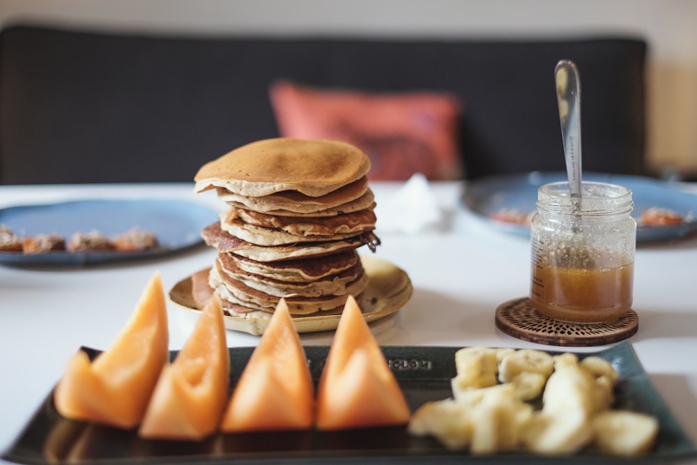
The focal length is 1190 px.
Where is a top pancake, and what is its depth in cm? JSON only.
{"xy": [284, 168], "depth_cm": 81.3}
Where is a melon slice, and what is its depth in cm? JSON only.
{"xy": [119, 368], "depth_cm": 67.0}
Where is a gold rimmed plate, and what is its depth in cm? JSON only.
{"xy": [369, 300], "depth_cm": 86.7}
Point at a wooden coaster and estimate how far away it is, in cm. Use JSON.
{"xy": [557, 330], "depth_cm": 80.5}
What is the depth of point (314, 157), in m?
0.831
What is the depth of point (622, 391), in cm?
70.1
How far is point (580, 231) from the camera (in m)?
0.806
